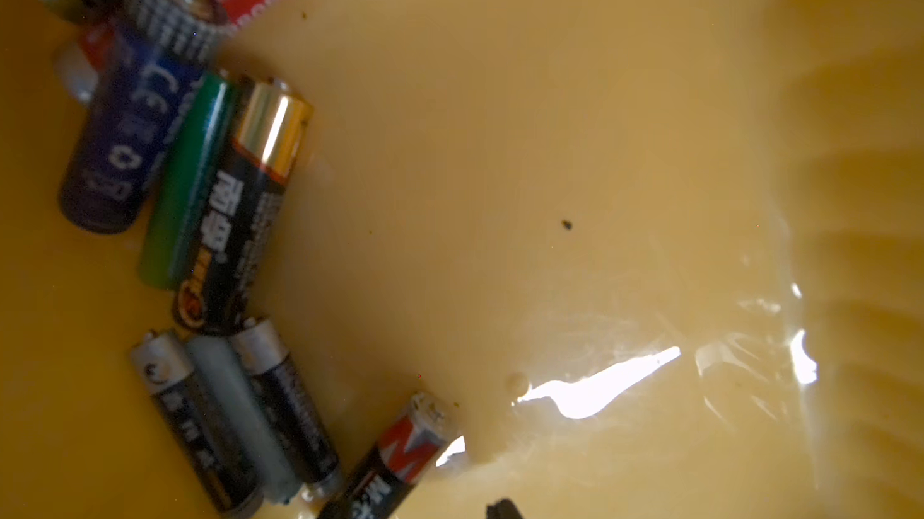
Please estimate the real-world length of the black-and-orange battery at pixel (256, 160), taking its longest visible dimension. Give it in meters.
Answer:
0.050 meters.
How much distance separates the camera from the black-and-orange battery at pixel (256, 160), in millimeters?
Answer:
80 millimeters.
